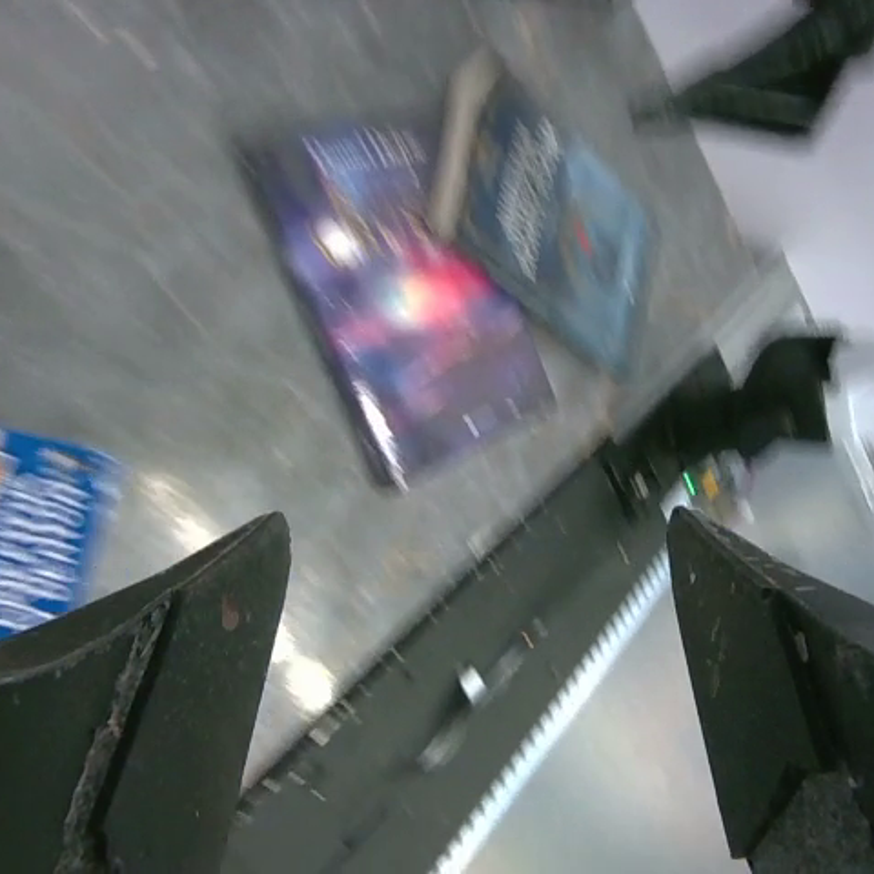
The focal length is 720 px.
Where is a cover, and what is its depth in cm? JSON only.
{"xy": [432, 355], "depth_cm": 45.1}
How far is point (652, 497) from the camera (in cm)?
58.3
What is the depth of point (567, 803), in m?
0.482
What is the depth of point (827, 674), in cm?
8.0
